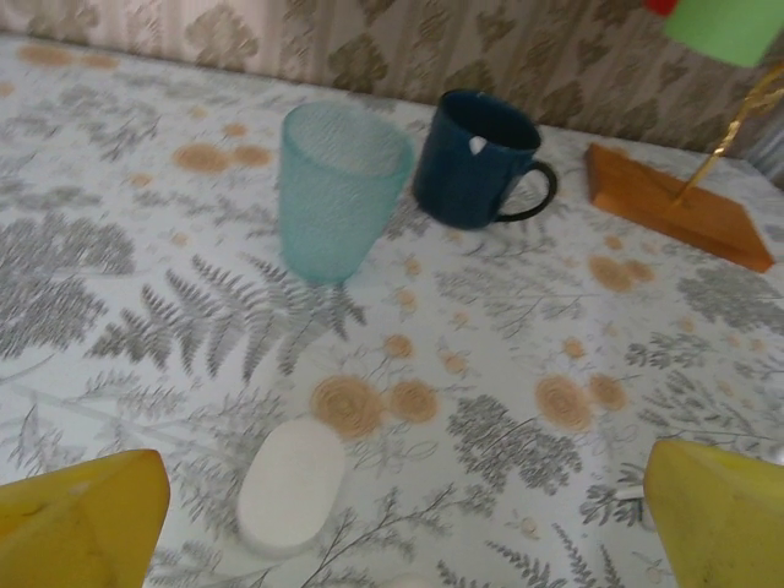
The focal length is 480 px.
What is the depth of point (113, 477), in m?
0.076
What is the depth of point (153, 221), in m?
0.320
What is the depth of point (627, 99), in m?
0.652
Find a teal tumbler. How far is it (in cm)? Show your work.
Location: (347, 159)
Edges: (341, 281), (349, 106)
Apparent size = sqrt((349 - 341)^2 + (281 - 106)^2) = 175 px
Physical size ≈ 11.2 cm
Depth = focal length * physical size / apparent size = 480 * 11.2 / 175 = 30.7 cm
